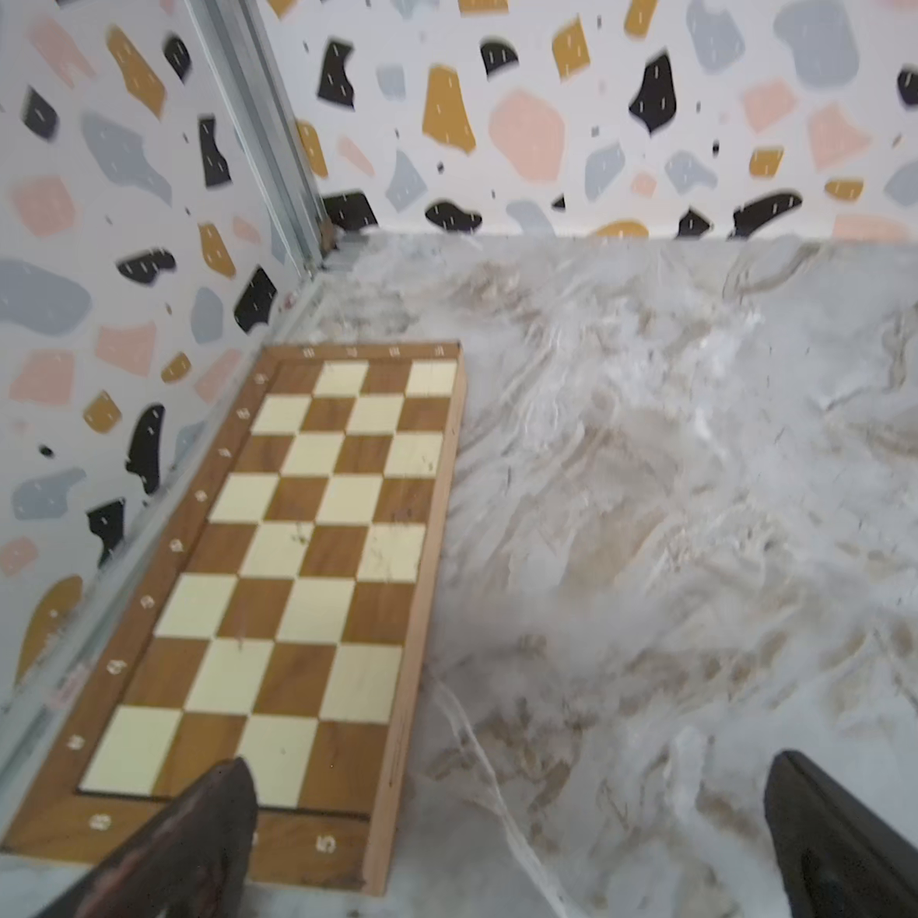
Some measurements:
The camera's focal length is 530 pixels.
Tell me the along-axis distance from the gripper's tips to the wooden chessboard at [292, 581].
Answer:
4.4 inches
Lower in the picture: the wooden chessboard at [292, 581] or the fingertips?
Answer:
the fingertips
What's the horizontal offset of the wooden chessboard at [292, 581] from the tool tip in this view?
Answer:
left by 3.5 inches
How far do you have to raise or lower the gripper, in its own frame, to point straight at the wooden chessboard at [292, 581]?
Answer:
down by 1.7 inches
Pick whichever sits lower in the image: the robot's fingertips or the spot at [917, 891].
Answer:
the spot at [917, 891]
